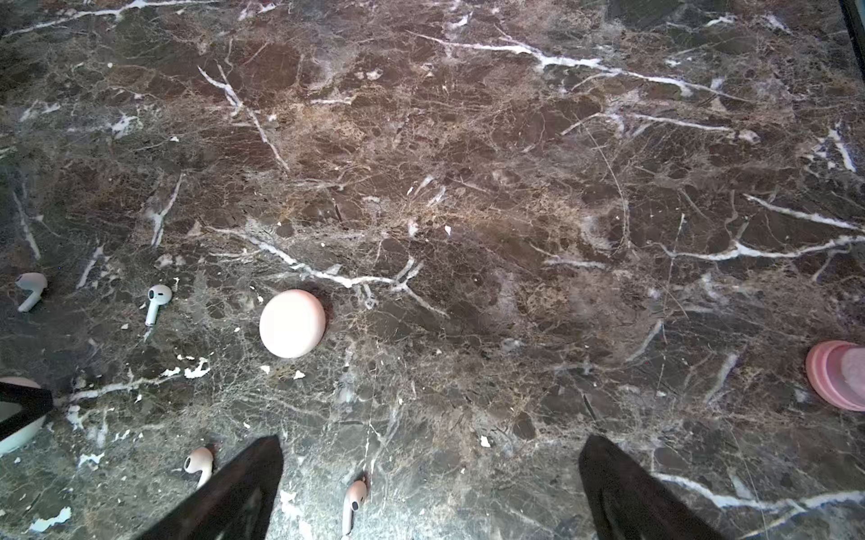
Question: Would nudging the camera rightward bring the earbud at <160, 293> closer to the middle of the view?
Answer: No

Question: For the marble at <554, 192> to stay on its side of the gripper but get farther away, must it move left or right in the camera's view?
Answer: Right

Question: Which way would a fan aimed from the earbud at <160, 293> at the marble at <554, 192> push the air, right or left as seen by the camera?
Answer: Right

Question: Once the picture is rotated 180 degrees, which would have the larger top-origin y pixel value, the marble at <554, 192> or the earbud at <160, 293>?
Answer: The marble

